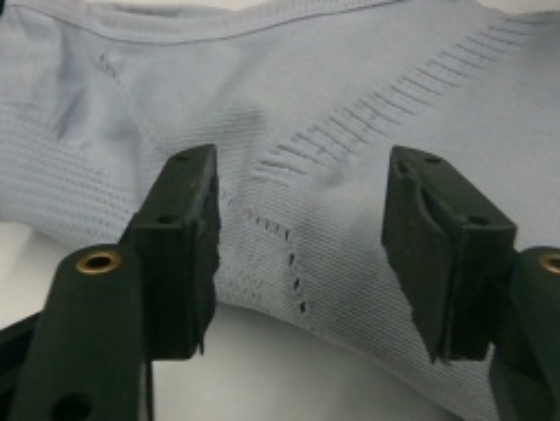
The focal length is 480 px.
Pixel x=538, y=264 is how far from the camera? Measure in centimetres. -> About 7.5 centimetres
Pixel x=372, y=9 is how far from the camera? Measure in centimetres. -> About 17.2 centimetres
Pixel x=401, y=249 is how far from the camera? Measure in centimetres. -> About 9.7 centimetres
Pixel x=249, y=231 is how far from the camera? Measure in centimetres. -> About 13.4 centimetres
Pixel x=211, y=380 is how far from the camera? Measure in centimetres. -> About 15.2 centimetres
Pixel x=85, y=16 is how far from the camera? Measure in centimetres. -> About 20.3 centimetres
